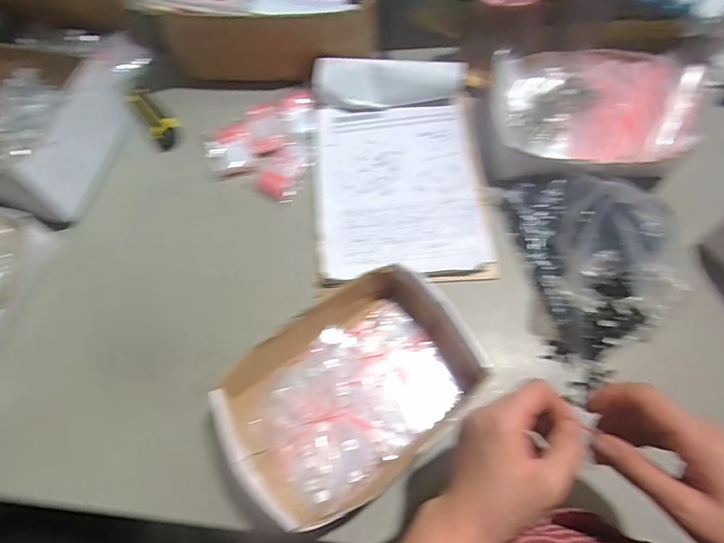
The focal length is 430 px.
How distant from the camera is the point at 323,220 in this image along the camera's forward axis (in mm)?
572

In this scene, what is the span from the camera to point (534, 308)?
51.3 centimetres

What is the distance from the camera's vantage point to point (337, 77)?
624 mm

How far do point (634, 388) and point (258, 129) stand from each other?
1.827 feet

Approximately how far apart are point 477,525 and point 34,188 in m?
0.594

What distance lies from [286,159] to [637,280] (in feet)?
1.508

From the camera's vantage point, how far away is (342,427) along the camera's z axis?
0.445 meters

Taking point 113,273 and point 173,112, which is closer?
point 113,273

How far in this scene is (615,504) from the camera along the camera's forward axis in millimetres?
415

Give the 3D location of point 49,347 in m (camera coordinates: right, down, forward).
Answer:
(-0.382, 0.093, 0.527)

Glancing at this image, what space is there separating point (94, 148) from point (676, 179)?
0.975 metres

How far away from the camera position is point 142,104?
0.675 meters

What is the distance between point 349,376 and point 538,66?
1.717 ft

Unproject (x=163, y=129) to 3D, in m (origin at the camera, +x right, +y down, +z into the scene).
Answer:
(-0.295, -0.211, 0.641)

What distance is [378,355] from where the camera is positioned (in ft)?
1.584

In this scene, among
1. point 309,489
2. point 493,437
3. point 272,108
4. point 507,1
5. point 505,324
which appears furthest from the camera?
point 272,108

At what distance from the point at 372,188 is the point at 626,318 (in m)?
0.352

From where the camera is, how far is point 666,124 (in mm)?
536

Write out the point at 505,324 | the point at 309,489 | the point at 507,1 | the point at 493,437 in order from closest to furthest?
1. the point at 493,437
2. the point at 309,489
3. the point at 505,324
4. the point at 507,1

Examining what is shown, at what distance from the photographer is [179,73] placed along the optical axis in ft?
2.230

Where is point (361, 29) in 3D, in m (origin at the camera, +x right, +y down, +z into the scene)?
(0.000, -0.345, 0.613)

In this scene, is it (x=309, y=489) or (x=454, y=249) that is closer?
(x=309, y=489)

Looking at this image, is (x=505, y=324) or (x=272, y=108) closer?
(x=505, y=324)
